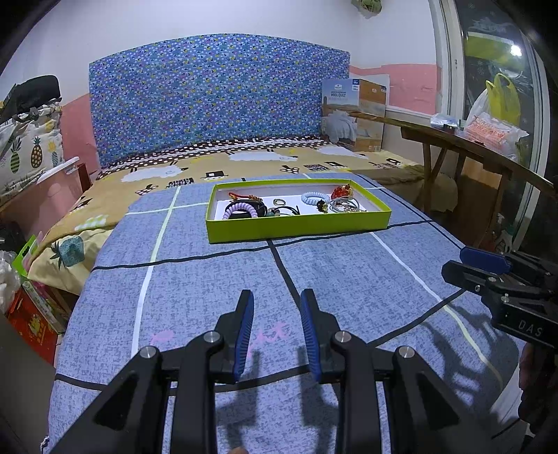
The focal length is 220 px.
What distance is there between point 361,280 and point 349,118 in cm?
134.5

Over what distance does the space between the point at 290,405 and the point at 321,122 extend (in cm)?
172.7

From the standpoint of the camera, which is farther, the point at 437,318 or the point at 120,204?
the point at 120,204

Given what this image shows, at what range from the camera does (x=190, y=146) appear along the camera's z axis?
1239 millimetres

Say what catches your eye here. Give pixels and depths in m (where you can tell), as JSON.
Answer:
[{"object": "blue patterned headboard", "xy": [216, 94], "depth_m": 1.143}, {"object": "cardboard quilt box", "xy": [341, 96], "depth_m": 1.165}, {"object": "red ornament", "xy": [342, 191], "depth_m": 0.394}, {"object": "pale blue coil tie", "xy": [311, 198]}, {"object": "lilac coil hair tie", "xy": [238, 210]}, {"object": "small ring", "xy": [279, 202]}]

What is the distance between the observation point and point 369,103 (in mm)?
1106

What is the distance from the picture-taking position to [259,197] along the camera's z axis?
1.342 feet

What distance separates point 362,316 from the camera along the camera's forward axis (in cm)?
18.2

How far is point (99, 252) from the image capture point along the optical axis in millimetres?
246

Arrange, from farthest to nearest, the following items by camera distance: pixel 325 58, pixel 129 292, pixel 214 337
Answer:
pixel 325 58 > pixel 129 292 > pixel 214 337

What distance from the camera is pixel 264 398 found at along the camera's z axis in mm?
119

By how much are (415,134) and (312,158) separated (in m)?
0.574

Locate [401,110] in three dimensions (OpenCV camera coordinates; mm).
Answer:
(886, -909, 1119)

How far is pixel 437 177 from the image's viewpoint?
2.821 feet

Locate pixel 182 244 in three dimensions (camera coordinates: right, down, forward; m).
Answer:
(-0.129, 0.006, 0.276)

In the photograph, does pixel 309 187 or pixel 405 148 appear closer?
pixel 309 187

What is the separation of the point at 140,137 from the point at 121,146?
145 millimetres

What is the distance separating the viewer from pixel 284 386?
0.416 feet
